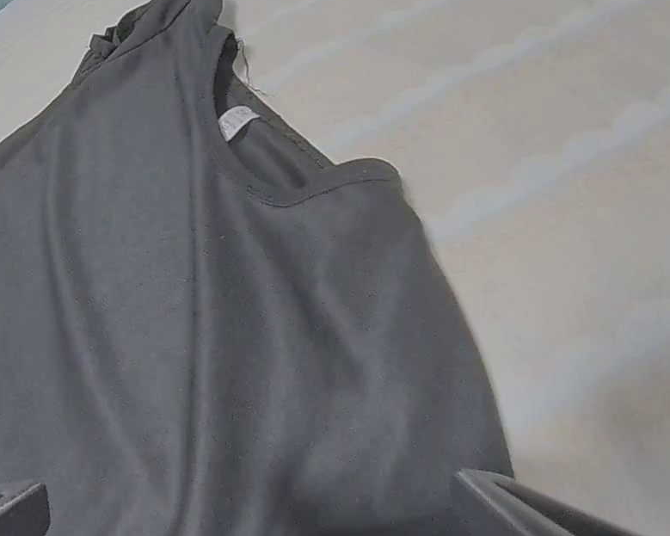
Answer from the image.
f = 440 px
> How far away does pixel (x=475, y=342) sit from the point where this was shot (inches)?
About 6.3 in.
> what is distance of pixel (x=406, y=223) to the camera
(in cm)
About 18.3 cm.
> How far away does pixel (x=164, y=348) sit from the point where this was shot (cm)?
About 19.2 cm.
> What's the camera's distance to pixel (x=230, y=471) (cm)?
About 15.3 cm.
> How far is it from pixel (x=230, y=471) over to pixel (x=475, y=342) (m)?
About 0.100 m.
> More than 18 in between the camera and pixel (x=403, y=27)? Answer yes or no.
No.
